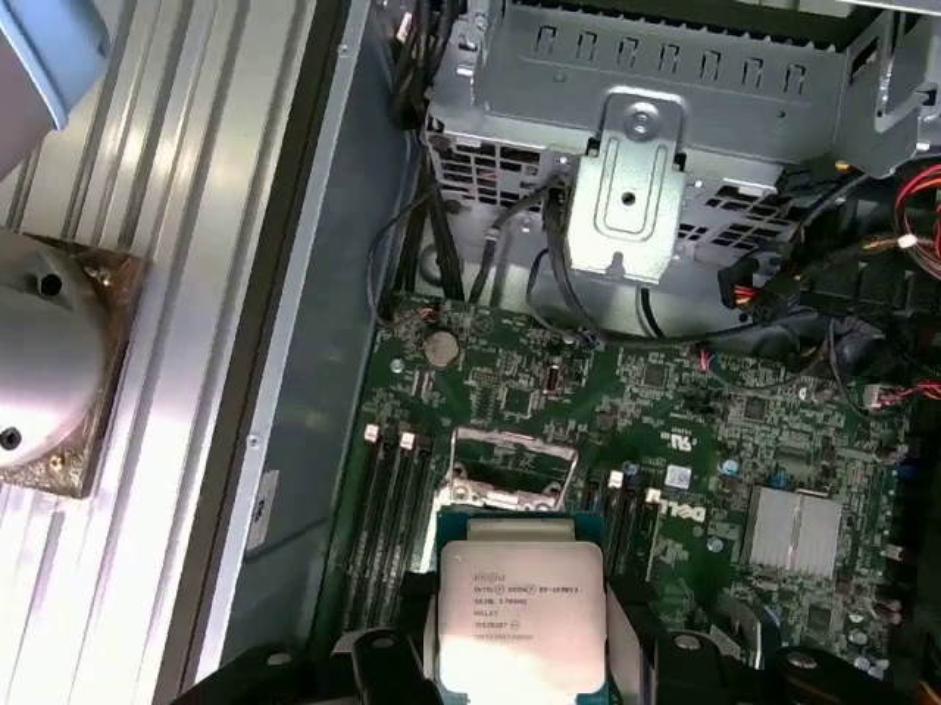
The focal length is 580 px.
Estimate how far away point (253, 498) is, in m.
0.19
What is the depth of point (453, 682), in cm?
14.2
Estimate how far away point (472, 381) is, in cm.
33.6
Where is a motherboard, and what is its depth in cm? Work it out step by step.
Pixel: (740, 485)
Opposite edges: (345, 471), (892, 498)
Span in pixels = √((892 - 345)² + (498 - 471)²) = 548 px
Actual span ≈ 30.6 cm
Distance = focal length · actual span / span in pixels = 580 · 30.6 / 548 = 32.4 cm
